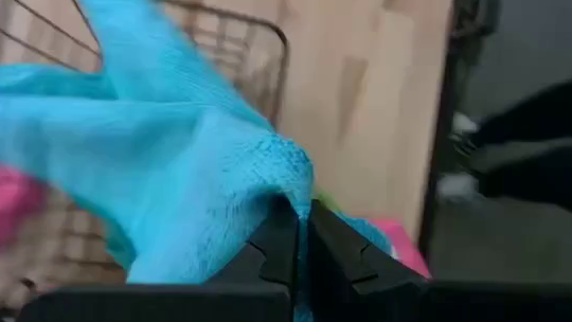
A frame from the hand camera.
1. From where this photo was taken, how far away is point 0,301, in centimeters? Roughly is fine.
35 centimeters
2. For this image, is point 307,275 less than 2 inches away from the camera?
no
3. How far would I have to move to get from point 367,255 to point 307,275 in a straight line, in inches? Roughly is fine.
1 inch
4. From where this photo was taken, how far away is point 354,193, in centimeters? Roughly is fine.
43 centimeters
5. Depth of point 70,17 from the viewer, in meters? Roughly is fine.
0.36 meters
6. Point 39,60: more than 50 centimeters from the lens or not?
no
